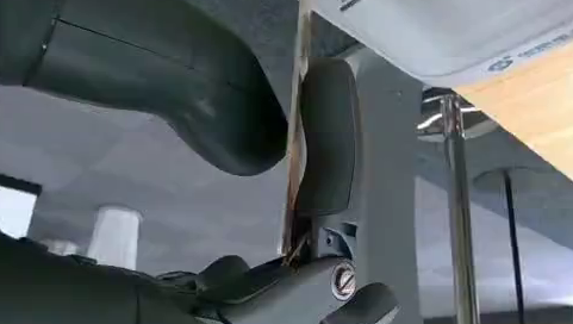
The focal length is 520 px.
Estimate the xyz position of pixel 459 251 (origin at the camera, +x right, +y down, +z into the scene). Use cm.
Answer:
(49.8, 25.9, 147.3)

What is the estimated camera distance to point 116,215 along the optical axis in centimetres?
271.5

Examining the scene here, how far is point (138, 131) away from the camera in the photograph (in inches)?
75.89

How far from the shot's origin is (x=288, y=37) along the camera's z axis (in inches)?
54.45

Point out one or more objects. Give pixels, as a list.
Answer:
- card (303, 63)

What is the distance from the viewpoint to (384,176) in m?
1.275

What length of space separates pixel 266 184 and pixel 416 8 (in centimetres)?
218.7

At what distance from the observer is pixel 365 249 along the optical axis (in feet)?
3.815

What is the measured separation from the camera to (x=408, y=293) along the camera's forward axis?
3.977ft

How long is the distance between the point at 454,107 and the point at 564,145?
1.310 meters

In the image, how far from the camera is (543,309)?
15.238 feet

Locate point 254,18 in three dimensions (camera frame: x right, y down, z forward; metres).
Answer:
(-0.081, -0.364, 1.317)

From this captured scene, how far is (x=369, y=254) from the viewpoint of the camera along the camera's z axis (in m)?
1.169
